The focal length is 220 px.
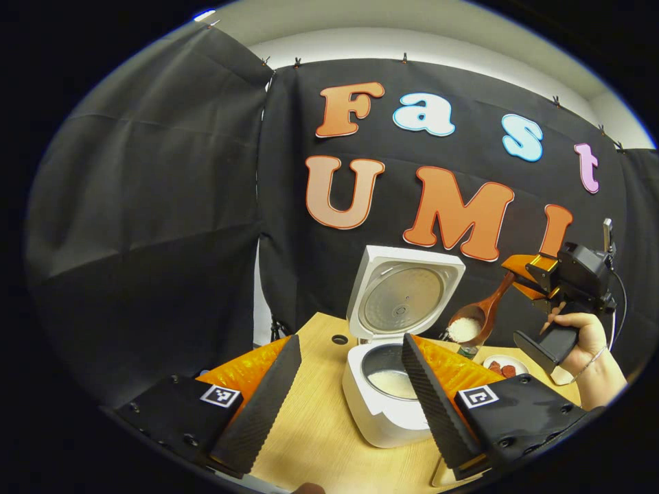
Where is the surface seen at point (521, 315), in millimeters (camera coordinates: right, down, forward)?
(739, 308, 567)

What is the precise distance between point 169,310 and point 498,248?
110.8 cm

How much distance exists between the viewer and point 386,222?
715 millimetres

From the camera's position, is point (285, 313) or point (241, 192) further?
point (285, 313)

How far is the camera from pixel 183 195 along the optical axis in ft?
1.781

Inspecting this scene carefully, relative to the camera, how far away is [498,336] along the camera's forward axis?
0.612 meters

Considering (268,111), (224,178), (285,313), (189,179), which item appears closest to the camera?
(189,179)

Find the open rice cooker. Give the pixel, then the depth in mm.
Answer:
(389, 384), 393 mm

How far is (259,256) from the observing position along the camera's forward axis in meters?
0.943

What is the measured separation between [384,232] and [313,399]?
61.1cm

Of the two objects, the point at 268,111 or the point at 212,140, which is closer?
the point at 212,140

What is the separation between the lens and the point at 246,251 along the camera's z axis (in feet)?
2.865

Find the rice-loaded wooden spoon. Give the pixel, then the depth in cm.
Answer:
[478, 319], 26.8 cm

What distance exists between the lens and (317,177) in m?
0.791

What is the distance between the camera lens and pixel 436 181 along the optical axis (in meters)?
0.615

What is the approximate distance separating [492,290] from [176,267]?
3.470ft

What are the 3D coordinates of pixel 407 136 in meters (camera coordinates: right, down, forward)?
(0.257, -0.433, 0.627)

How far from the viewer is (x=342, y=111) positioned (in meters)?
0.689

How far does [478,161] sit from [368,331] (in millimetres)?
682
